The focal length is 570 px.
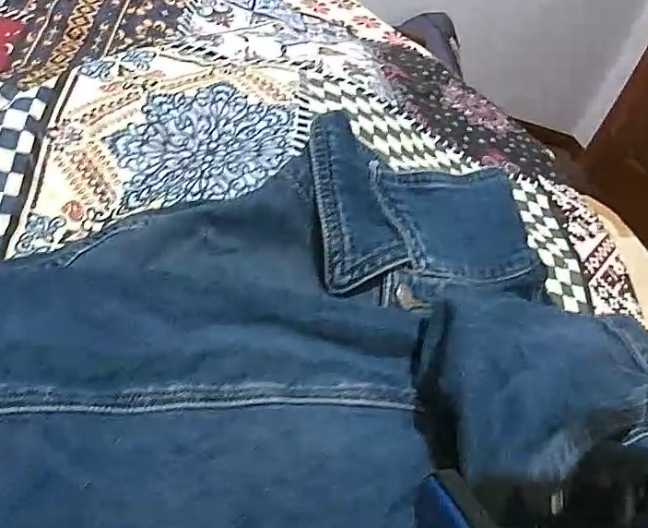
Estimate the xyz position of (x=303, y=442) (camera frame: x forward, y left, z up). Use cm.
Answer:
(24.8, 0.8, -8.0)

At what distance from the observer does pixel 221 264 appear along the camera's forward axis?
0.30 meters

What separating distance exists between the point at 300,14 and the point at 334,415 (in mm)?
568

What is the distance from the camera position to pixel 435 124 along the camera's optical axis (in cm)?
53.5

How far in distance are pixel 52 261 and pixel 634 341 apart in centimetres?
37.9

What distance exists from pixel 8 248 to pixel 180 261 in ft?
0.38

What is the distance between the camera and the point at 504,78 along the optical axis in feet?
6.54

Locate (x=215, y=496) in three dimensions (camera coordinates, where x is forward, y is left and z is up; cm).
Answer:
(21.8, 4.3, -9.6)

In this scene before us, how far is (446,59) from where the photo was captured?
63.10 inches

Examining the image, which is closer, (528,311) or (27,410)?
(27,410)

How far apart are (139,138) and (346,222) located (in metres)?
0.16

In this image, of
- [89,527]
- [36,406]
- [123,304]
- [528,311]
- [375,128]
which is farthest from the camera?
[375,128]

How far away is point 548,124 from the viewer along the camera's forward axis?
2.24 meters

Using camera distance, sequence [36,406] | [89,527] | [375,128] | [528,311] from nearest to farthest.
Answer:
[89,527] < [36,406] < [528,311] < [375,128]

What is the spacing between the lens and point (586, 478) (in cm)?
17.0

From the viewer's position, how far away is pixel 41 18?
1.551 ft

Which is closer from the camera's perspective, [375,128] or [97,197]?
[97,197]

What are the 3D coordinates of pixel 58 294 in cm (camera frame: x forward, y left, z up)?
(27.0, 13.7, -1.5)

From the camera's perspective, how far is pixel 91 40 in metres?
0.47

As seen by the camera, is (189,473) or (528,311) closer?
(189,473)

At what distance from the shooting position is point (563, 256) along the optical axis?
47.0 centimetres

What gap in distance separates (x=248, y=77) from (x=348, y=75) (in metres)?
0.11

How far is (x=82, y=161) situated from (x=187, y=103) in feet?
0.28
